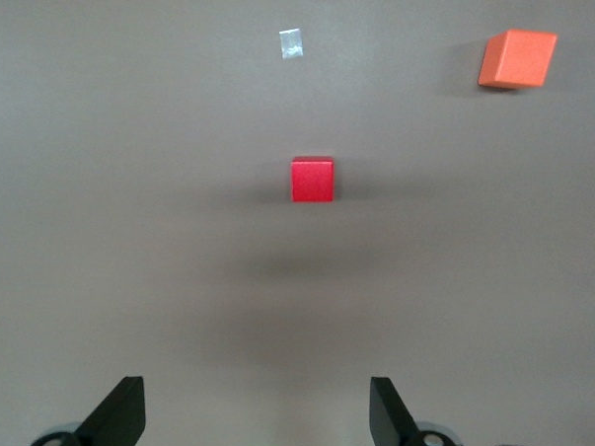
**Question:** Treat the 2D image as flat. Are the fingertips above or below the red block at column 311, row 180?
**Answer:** below

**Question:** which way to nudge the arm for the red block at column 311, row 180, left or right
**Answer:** right

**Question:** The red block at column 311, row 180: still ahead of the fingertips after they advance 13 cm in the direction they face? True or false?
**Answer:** true

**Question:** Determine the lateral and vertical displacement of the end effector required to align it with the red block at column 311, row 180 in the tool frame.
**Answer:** 4.4 cm right, then 10.9 cm up

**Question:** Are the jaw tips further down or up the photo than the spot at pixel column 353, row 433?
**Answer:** up

